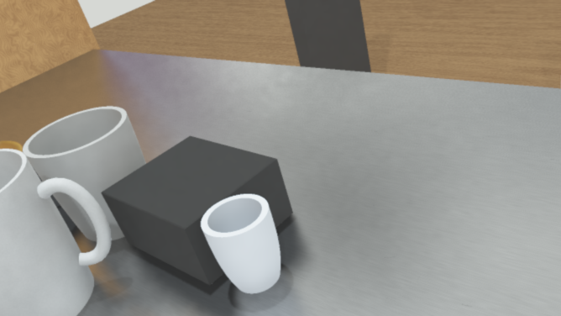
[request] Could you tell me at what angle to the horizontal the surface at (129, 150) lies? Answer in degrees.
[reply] roughly 87 deg
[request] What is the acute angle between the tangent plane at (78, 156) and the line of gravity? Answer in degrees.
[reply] roughly 2 deg
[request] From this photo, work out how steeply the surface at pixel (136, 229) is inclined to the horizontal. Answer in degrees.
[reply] roughly 90 deg
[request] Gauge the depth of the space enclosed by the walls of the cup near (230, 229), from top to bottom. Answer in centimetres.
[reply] roughly 6 cm
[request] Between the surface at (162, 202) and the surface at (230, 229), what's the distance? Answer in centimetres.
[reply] roughly 6 cm
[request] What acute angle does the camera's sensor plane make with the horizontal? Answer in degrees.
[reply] roughly 61 deg
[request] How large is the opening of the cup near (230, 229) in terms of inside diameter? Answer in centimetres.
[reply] roughly 4 cm
